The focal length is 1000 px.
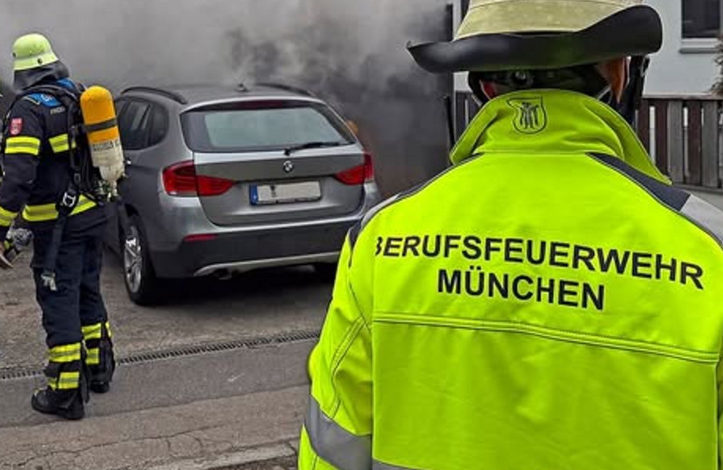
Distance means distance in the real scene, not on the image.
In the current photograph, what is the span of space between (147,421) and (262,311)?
226 cm

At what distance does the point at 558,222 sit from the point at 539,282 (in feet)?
0.28

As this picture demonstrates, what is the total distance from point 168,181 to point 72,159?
1.63 m

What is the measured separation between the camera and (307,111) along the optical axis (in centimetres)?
727

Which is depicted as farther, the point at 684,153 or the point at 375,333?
the point at 684,153

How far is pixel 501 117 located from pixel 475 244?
0.67 ft

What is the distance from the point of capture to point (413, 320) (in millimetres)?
1446

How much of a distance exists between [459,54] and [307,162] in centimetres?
550

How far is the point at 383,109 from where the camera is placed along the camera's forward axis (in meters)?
11.1

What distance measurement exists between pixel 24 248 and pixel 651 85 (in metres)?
9.60

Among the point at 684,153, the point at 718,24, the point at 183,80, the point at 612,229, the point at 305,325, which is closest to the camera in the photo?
the point at 612,229

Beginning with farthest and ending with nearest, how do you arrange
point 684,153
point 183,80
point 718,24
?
point 718,24, point 183,80, point 684,153

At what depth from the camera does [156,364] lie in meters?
6.01

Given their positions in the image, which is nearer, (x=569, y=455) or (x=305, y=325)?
(x=569, y=455)

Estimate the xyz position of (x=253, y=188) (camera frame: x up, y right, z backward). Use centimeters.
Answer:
(32, -74, -683)

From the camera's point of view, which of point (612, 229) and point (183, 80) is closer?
point (612, 229)

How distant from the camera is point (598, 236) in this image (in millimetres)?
1370

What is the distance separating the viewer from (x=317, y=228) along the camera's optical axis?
699 cm

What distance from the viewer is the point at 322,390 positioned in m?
1.57

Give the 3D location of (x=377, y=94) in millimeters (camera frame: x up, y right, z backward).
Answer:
(1548, 172, -11004)

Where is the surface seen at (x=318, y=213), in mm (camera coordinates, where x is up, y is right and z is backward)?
(153, -305, -7010)

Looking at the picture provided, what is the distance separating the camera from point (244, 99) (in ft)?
23.2

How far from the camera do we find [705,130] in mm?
8503
